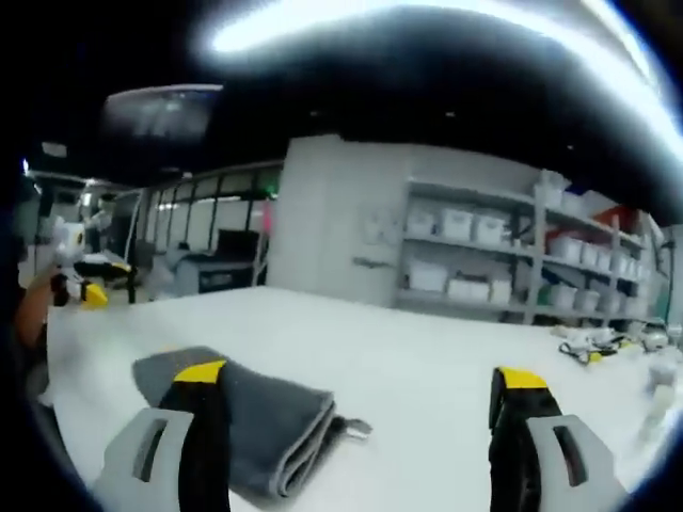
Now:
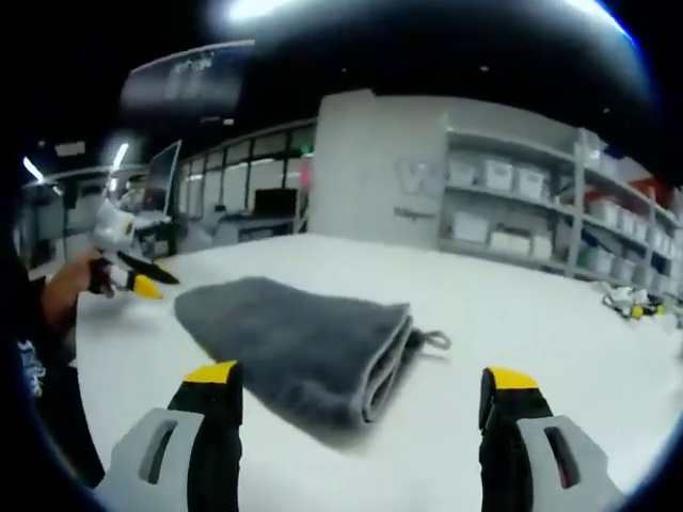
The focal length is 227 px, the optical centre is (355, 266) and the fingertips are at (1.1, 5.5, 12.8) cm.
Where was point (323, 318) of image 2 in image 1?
[256, 400]
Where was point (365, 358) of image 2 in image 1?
[285, 445]
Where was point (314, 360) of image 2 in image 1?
[243, 439]
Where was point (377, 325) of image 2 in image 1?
[301, 412]
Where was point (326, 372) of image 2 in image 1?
[252, 451]
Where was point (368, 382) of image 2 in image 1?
[285, 467]
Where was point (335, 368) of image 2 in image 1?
[260, 450]
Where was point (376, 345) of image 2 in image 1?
[297, 432]
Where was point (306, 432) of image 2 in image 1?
[241, 496]
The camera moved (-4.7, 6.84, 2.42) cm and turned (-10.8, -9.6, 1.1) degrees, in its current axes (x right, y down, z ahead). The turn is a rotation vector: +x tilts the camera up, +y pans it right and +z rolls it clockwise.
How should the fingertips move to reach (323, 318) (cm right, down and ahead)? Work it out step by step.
In image 1: (256, 400)
Lens distortion: too large to triangulate
Depth by eye ≈ 27.3 cm
Right of the camera ≈ -3.9 cm
Down from the camera ≈ 6.4 cm
Offset = (right, down, depth) - fingertips = (-3.9, 6.4, 27.3) - (1.1, 5.5, 12.8) = (-5.0, 0.9, 14.5) cm
Between the fingers? no
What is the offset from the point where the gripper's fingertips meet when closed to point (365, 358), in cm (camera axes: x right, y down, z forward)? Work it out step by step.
In image 1: (285, 445)
Lens distortion: too large to triangulate
Depth by eye ≈ 19.5 cm
Right of the camera ≈ 0.9 cm
Down from the camera ≈ 8.4 cm
Offset = (right, down, depth) - fingertips = (0.9, 8.4, 19.5) - (1.1, 5.5, 12.8) = (-0.2, 2.9, 6.7) cm
Between the fingers? no
